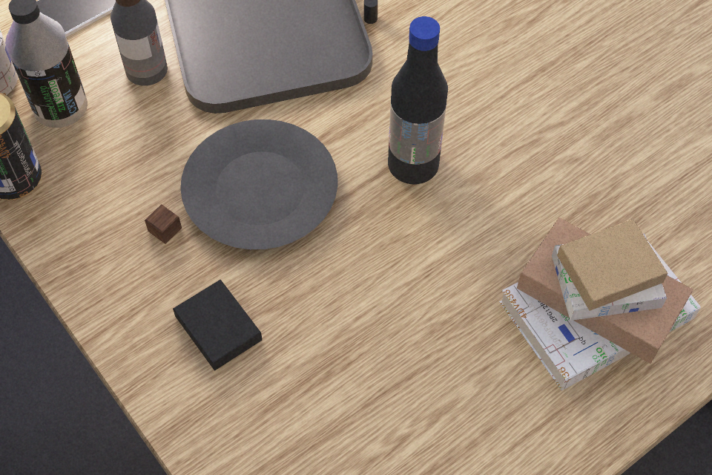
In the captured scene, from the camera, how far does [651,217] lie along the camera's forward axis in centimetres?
122.0

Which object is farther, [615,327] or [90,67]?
[90,67]

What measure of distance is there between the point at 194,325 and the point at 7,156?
0.277 metres

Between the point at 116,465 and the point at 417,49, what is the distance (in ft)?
4.010

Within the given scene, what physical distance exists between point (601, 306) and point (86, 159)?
0.613m

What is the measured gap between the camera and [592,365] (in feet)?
3.602

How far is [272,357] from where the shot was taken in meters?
1.130

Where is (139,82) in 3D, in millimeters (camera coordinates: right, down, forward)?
(-264, -188, 1313)

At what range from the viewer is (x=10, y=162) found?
117.4 centimetres

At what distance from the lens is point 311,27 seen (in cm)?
136.3

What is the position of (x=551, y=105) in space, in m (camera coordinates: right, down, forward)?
(0.236, -0.160, 1.304)

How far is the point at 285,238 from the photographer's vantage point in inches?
46.78

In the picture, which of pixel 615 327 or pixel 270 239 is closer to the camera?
pixel 615 327

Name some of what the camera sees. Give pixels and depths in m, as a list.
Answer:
- bottle (417, 107): 1.123 m
- cap (370, 11): 1.350 m

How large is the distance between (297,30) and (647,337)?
1.926 ft

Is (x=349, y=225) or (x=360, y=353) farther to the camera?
(x=349, y=225)

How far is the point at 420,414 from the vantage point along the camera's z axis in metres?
1.097

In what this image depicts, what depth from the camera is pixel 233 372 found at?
1.121 meters
